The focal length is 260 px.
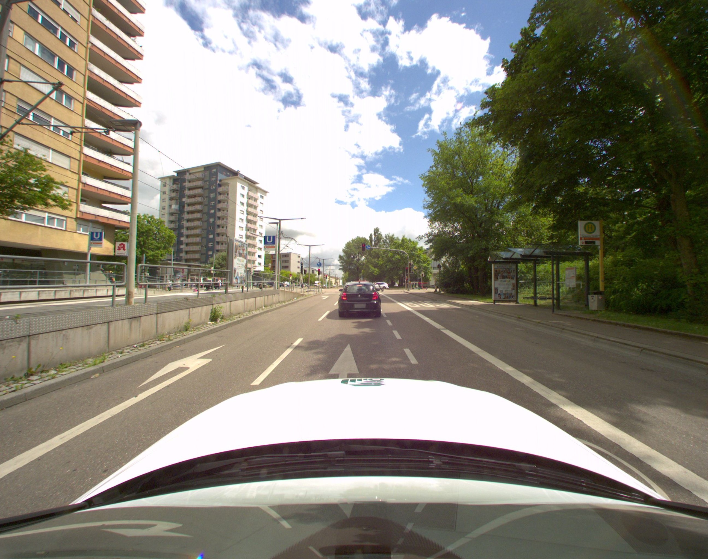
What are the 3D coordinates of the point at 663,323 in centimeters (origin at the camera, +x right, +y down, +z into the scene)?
(801, 119, 696)

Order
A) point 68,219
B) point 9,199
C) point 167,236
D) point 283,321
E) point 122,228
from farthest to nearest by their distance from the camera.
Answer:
point 167,236
point 122,228
point 68,219
point 9,199
point 283,321

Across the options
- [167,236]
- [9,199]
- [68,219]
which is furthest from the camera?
[167,236]

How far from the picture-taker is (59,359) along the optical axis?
168 inches

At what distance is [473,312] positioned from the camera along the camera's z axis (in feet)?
38.7

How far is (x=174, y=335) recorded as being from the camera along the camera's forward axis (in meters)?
6.67

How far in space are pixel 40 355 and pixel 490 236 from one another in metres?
21.0

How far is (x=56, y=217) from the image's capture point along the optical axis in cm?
2356

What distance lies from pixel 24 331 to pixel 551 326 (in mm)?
11040

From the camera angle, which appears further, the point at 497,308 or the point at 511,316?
the point at 497,308

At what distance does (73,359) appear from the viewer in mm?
4527

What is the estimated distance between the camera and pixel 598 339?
6101 millimetres

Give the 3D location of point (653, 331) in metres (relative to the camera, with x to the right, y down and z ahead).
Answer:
(7.27, 1.31, 6.53)

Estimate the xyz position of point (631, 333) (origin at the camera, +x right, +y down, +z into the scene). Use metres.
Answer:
(6.57, 1.32, 6.38)

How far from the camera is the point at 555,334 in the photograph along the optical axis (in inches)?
284

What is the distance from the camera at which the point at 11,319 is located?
3.76m

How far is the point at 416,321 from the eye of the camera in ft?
30.9

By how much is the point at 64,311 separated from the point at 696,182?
17.7 meters

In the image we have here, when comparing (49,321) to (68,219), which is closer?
(49,321)

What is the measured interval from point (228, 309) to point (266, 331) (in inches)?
118

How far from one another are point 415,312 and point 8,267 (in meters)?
35.5

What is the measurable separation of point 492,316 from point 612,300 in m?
6.69

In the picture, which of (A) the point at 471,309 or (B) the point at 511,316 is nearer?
(B) the point at 511,316
